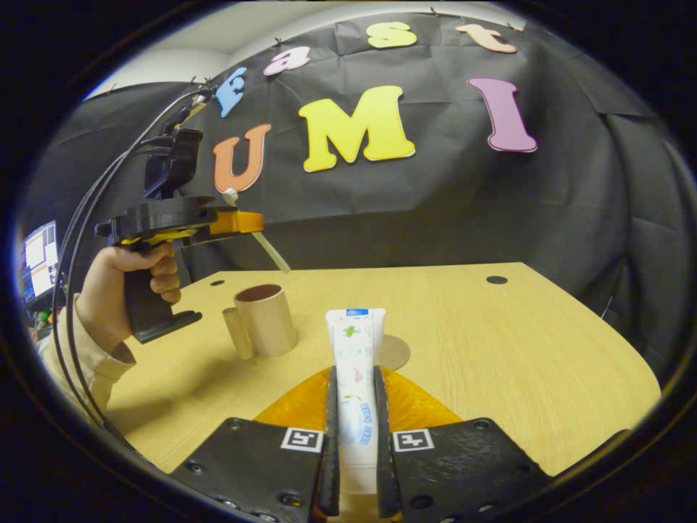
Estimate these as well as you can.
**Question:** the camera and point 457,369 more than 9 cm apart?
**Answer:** Yep

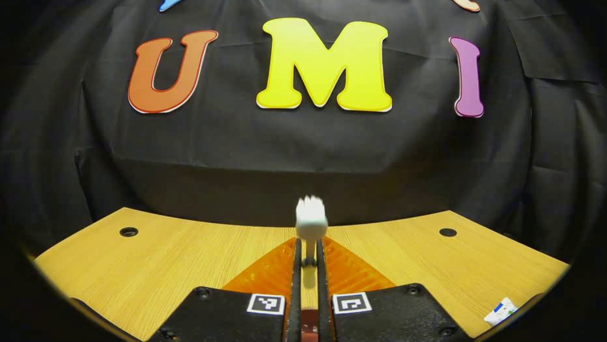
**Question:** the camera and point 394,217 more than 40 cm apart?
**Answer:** Yep

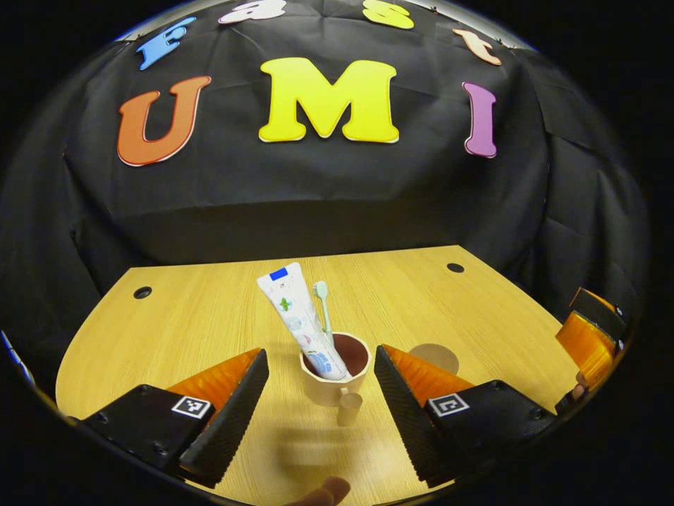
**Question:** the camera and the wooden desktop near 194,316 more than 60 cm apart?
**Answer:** Nope

